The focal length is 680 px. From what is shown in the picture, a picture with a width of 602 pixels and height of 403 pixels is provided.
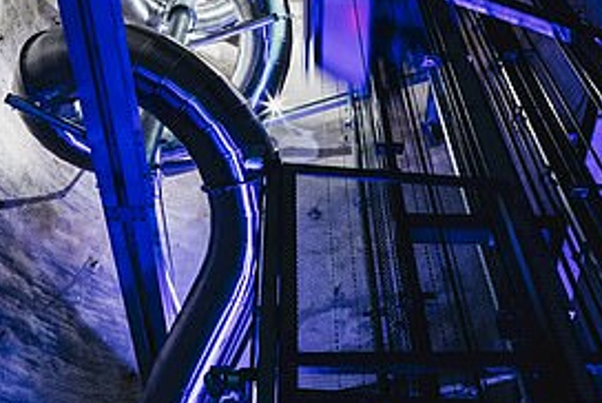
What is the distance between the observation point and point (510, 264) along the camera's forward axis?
9.28 ft

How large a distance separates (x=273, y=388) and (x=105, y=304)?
4120 millimetres

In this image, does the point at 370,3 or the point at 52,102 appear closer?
the point at 52,102

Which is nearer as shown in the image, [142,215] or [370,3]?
[142,215]

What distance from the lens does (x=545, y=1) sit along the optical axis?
3.72 metres

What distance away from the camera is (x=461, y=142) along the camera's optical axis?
3.56m

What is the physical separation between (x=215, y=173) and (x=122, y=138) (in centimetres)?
104

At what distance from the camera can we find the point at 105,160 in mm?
3997

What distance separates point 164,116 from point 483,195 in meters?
2.65

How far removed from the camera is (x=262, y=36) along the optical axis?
6910 millimetres

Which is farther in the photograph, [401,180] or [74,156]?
[74,156]

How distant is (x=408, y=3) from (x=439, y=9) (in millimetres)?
3385

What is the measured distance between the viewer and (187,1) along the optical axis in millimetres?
7568

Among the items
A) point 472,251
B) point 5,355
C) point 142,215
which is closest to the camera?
point 142,215

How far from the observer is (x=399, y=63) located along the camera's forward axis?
6947mm

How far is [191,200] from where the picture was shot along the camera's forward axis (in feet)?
24.9

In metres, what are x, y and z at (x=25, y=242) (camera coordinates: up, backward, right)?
(-0.33, -5.70, -2.34)

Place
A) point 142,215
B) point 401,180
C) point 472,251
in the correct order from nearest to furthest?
1. point 401,180
2. point 142,215
3. point 472,251

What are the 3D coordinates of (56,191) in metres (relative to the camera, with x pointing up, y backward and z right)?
(0.11, -6.27, -2.30)

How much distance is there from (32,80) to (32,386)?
2249 millimetres

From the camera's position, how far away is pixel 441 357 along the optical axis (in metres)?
2.45

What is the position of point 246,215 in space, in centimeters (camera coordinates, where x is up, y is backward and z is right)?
(-9, -482, -39)

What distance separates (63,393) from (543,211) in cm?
376
